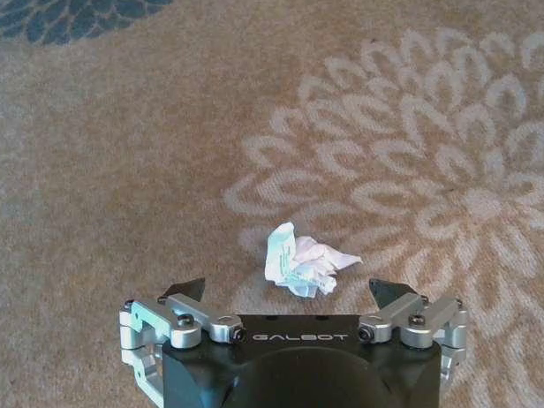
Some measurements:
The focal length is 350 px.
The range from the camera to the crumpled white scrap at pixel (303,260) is 29 centimeters.
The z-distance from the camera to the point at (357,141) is 34 centimeters.
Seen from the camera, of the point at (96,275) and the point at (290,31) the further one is the point at (290,31).
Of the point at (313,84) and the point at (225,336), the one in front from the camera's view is the point at (225,336).
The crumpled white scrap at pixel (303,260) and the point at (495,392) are 16 centimeters apart.
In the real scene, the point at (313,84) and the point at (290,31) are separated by 9 centimeters, point to point.
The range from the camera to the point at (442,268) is 28 centimeters.
